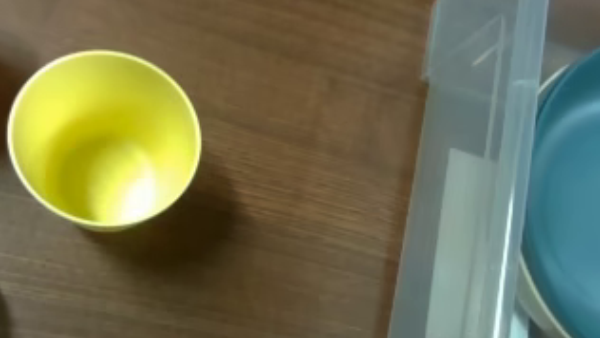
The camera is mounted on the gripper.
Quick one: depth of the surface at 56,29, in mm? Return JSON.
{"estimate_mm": 345}

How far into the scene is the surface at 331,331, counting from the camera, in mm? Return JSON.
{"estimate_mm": 347}

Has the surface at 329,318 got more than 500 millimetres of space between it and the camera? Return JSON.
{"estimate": false}

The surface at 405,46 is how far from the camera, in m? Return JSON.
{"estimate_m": 0.411}

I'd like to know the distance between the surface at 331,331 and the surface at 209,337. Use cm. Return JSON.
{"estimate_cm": 7.0}

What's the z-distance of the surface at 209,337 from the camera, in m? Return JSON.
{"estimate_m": 0.326}

